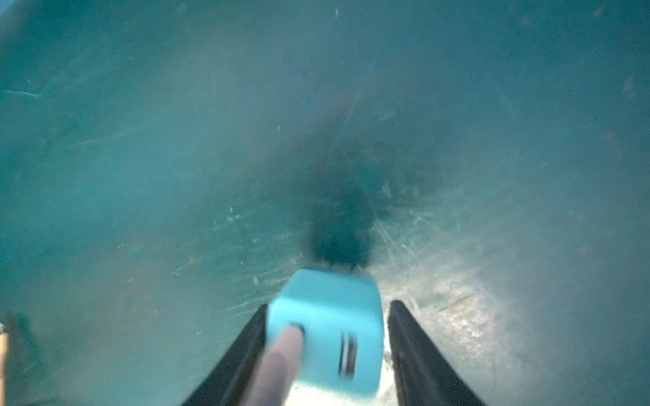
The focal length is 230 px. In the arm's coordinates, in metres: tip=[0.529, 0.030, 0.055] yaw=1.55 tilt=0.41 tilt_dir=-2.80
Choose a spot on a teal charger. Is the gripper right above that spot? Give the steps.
Teal charger: at (330, 302)
Where the gripper would land: (326, 320)
Offset right in the image ≈ 0.003 m
Offset up in the image ≈ 0.012 m
Image right, in the arm's axes = (cos(yaw), sin(yaw)) = (cos(1.55), sin(1.55)) = (0.021, 1.000)
Image up, in the arm's axes = (-sin(yaw), cos(yaw)) = (-1.000, 0.021)
Move = offset right · image right + offset up · image up = 0.003 · (0.021, 1.000) + 0.012 · (-1.000, 0.021) = (-0.012, 0.003) m
New position = tip + move = (0.529, 0.030) + (-0.012, 0.003) = (0.517, 0.033) m
Distance to move = √((-0.012)² + 0.003²) = 0.012 m
Lined up (within 0.02 m)? 0.012 < 0.02, so yes
